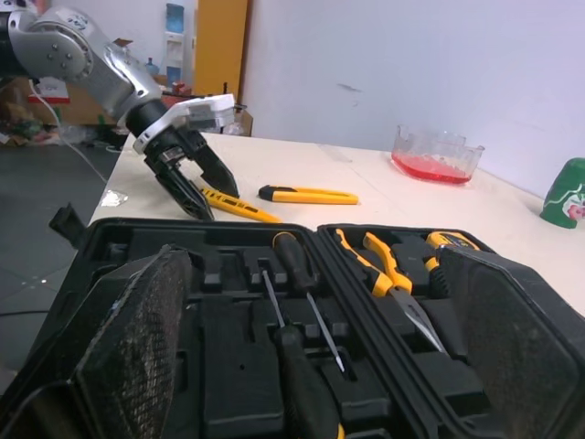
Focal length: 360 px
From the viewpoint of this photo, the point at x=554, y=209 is 63.6 cm away.
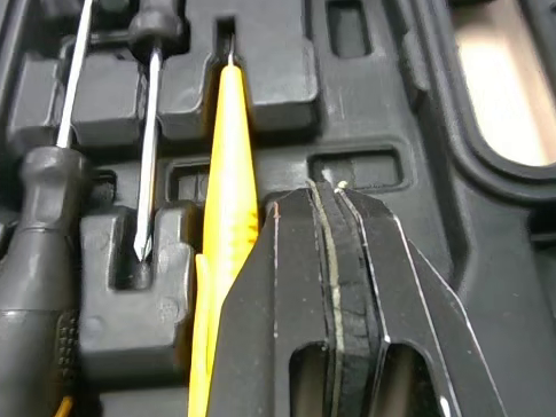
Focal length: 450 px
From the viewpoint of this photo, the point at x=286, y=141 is 14.3 cm away.
